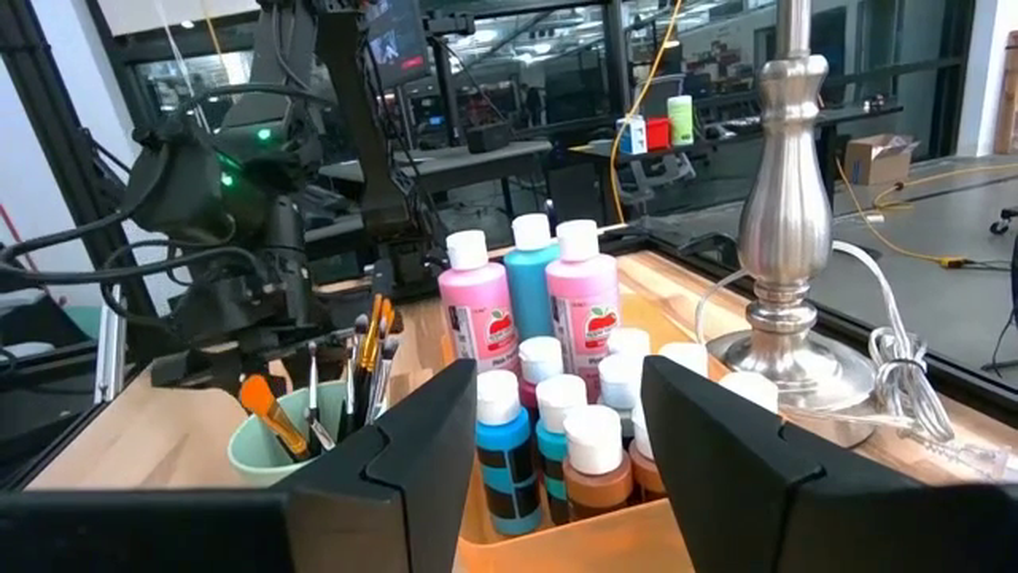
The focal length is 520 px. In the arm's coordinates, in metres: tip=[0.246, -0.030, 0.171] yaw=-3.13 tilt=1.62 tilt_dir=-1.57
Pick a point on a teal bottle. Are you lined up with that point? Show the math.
Teal bottle: pixel (533, 253)
Where the gripper would land if lowered vertically: below the image
Gap right in the image ≈ -0.007 m
Gap up in the image ≈ 0.277 m
Image right, in the arm's axes = (cos(yaw), sin(yaw)) = (cos(-3.13), sin(-3.13)) = (-1.000, -0.012)
Image up, in the arm's axes = (-sin(yaw), cos(yaw)) = (0.012, -1.000)
Move = gap right × image right + gap up × image up = -0.007 × (-1.000, -0.012) + 0.277 × (0.012, -1.000) = (0.010, -0.277) m
Goal = tip + move = (0.246, -0.030) + (0.010, -0.277) = (0.256, -0.307) m
Length of the move = √(0.010² + (-0.277)²) = 0.277 m
Lined up (within 0.02 m)? 0.277 ≥ 0.02, so no
